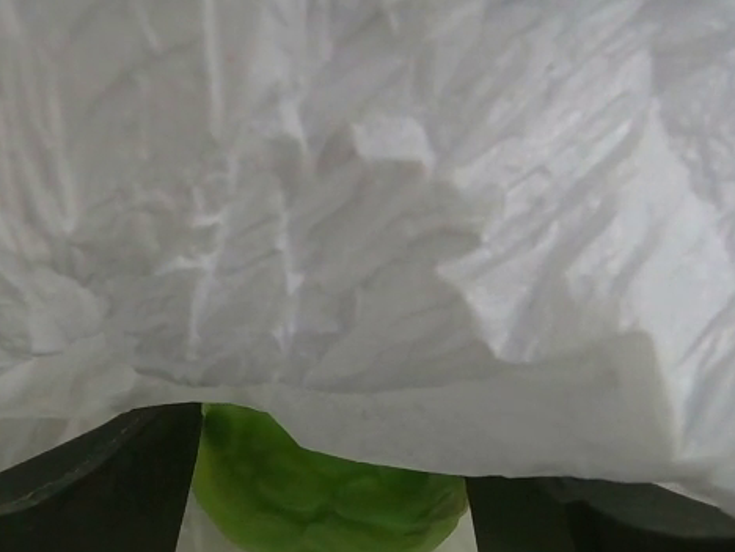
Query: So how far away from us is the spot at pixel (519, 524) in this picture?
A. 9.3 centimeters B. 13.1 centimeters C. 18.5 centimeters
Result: A.
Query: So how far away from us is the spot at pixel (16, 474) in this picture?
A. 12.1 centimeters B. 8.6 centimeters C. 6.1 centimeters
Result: B.
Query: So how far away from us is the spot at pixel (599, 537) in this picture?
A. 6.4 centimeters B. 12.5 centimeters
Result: A.
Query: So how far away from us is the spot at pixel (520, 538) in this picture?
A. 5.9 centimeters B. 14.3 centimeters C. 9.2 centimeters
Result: C.
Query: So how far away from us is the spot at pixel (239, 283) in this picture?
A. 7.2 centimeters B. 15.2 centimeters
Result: A.
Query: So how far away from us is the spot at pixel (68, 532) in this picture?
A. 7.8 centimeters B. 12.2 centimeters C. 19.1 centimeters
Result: A.
